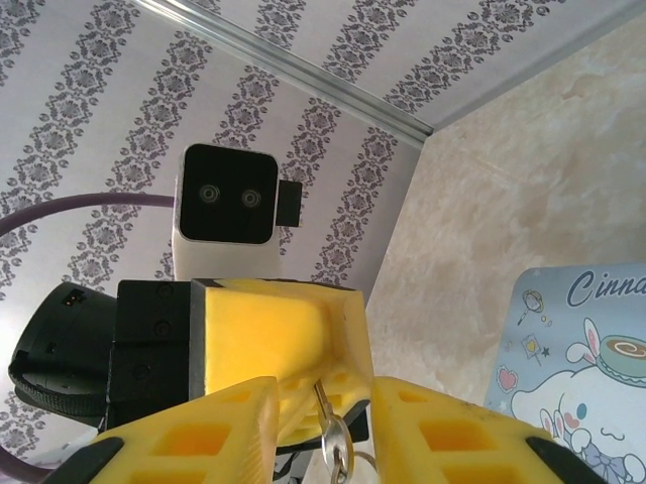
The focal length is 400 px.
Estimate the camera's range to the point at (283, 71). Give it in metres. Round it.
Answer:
0.76m
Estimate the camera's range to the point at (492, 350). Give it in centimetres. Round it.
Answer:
39cm
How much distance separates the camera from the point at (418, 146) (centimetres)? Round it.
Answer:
81cm
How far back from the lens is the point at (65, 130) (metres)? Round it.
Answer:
0.67m
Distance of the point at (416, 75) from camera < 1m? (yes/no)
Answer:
Yes
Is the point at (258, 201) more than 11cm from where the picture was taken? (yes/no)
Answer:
Yes
